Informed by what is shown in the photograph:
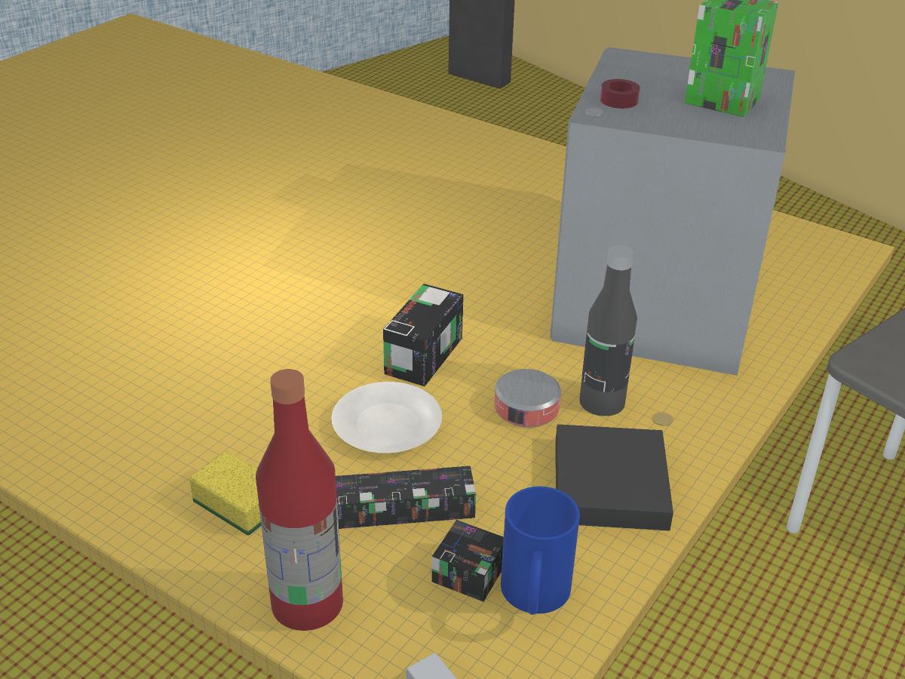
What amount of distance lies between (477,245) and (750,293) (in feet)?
1.615

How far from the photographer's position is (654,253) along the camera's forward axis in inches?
56.16

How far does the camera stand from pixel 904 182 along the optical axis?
342.3 centimetres

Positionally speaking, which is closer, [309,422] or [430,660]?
[430,660]

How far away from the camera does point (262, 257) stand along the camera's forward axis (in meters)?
1.720

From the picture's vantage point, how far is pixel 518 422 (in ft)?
4.576

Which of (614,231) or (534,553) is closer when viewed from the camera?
(534,553)

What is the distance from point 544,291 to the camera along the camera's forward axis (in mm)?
1656

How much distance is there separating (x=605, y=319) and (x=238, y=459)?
0.471m

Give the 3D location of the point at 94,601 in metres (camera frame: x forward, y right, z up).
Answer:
(2.228, -0.726, -0.531)

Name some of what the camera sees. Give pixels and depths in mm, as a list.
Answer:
- box (615, 476): 1288 mm
- can (527, 397): 1395 mm

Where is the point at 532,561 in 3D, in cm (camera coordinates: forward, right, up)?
(111.5, 8.1, -22.5)

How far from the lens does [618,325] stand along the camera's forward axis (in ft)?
4.397

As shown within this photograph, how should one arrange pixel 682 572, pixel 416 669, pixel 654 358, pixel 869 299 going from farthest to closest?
pixel 869 299, pixel 682 572, pixel 654 358, pixel 416 669

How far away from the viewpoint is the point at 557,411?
1414 mm

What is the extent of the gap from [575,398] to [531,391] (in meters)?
0.077

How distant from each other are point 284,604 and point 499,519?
0.278 metres

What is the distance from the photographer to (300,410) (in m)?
0.999
